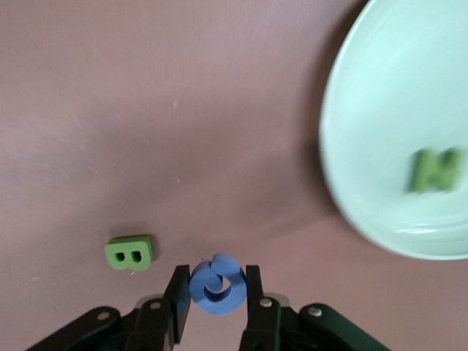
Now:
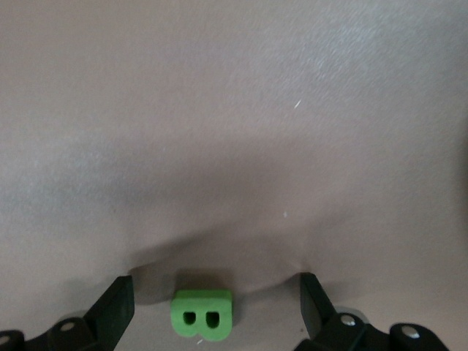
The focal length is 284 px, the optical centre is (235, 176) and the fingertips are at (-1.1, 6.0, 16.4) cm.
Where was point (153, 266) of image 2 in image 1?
[91, 223]
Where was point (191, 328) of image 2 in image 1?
[123, 263]
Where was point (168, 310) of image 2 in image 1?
[105, 253]
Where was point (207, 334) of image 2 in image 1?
[134, 266]
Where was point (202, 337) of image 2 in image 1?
[132, 269]
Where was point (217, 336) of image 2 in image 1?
[141, 267]
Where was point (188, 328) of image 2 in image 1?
[120, 264]
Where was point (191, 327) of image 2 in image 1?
[123, 263]
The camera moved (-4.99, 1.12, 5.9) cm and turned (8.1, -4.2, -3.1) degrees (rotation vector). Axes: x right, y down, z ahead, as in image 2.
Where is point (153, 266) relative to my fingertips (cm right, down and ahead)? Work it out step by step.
Match in image 1: (91, 223)
Lens distortion: small
Corrected for the turn = (91, 223) rotated by (-8.1, 4.2, 3.1) degrees = (109, 256)
Shift in x = 109 - 153 = -44 px
Pixels from centre = 109 - 235 = -126 px
Depth = (focal length · move right - pixels from centre · move ahead) / shift = (284 · (-4.99) - (-126) · 5.9) / (-44) = (-1417.16 - (-743.4)) / (-44) = -673.76 / (-44) = 15.3 cm
Right of the camera = (x - centre x) · depth / focal length = (153 - 235) · 15.3 / 284 = -4.4 cm
Down from the camera = (y - centre y) · depth / focal length = (266 - 176) · 15.3 / 284 = 4.8 cm
From the fingertips = (right, down, depth) - fingertips = (-4.4, 4.8, 15.3) - (-1.1, 6.0, 16.4) = (-3.3, -1.2, -1.1) cm
Would closing now pinch that exact spot? maybe
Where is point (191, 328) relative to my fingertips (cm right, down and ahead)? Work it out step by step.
Match in image 1: (123, 263)
Lens distortion: small
Corrected for the turn = (123, 263) rotated by (-8.1, 4.2, 3.1) degrees = (135, 300)
Shift in x = 135 - 191 = -56 px
Pixels from centre = 135 - 235 = -100 px
Depth = (focal length · move right - pixels from centre · move ahead) / shift = (284 · (-4.99) - (-100) · 5.9) / (-56) = (-1417.16 - (-590)) / (-56) = -827.16 / (-56) = 14.8 cm
Right of the camera = (x - centre x) · depth / focal length = (191 - 235) · 14.8 / 284 = -2.3 cm
Down from the camera = (y - centre y) · depth / focal length = (328 - 176) · 14.8 / 284 = 7.9 cm
From the fingertips = (right, down, depth) - fingertips = (-2.3, 7.9, 14.8) - (-1.1, 6.0, 16.4) = (-1.2, 1.9, -1.6) cm
Would closing now pinch that exact spot? no
